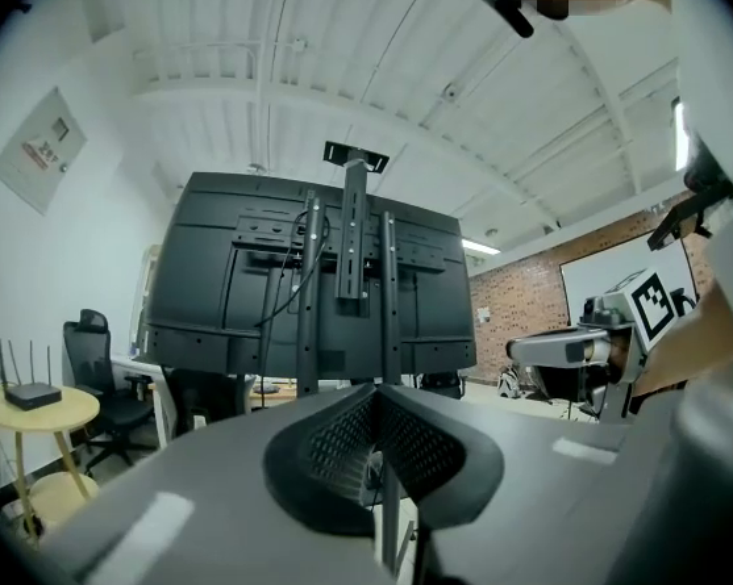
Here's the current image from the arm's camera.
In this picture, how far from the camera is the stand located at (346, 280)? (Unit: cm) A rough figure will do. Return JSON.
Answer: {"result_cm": 53}
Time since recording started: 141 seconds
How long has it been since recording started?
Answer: It has been 141 seconds since recording started.
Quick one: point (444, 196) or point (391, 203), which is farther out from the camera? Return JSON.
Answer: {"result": "point (444, 196)"}
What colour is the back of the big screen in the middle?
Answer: The back of the big screen is black.
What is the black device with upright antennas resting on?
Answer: It is resting on a small round table.
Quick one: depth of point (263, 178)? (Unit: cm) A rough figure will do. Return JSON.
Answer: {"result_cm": 64}
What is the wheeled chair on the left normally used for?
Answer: It is normally used for sitting on, such as at a desk.
